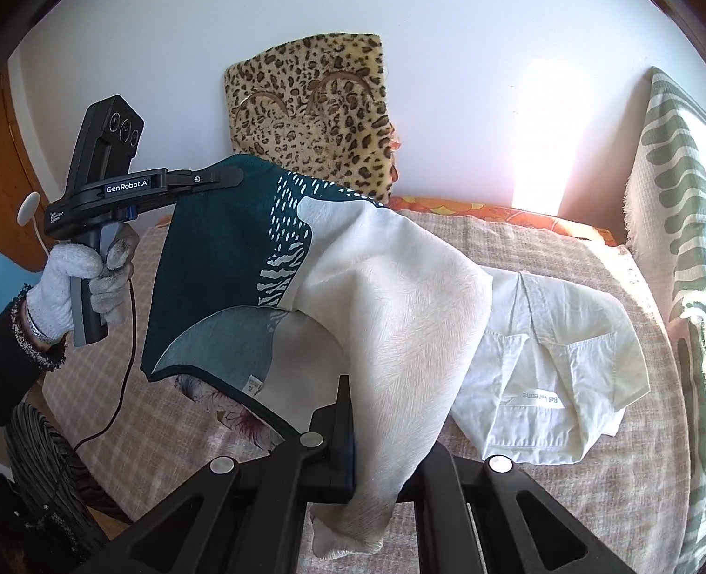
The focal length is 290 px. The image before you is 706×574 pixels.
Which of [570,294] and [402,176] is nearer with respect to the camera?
[570,294]

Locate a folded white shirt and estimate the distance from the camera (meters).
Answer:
(561,357), 0.219 meters

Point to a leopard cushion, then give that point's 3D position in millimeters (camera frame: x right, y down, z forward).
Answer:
(315, 111), at (-74, -350, 490)

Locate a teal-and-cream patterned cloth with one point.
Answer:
(361, 301)

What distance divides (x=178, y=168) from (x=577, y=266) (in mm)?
1037

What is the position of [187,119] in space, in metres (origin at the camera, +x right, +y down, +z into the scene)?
(-0.459, -0.477, 0.607)

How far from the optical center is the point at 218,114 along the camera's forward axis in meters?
0.58

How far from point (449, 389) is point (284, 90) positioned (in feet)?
2.02

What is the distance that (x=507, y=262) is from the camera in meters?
0.37

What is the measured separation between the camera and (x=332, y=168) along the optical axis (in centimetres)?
53.1

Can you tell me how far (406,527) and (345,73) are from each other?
64.3 centimetres

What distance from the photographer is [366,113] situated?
45.1cm

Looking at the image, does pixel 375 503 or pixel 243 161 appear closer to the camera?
pixel 375 503

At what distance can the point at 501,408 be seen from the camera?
0.674 ft

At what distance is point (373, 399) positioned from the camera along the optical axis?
85 millimetres

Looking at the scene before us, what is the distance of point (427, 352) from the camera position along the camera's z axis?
9.4cm

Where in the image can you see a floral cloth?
(240, 418)

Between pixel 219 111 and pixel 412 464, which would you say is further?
pixel 219 111

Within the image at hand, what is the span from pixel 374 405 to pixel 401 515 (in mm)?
186

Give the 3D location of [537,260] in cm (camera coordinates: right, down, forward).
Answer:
(27.5, -4.4, 36.6)

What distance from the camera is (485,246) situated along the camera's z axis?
40.0 centimetres
